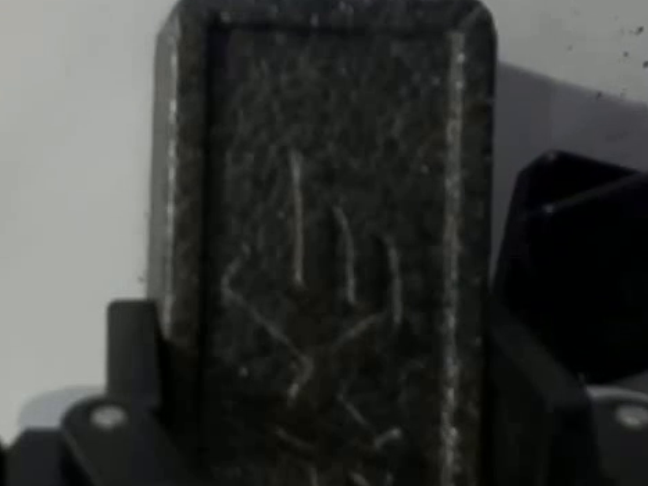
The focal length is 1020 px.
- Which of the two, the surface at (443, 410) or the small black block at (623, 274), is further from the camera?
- Farther: the small black block at (623, 274)
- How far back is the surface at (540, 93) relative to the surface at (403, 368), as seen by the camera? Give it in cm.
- It's 5.0cm farther away.
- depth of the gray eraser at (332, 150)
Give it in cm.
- 15.5cm.
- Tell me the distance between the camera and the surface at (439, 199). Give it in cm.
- Approximately 15.8cm.
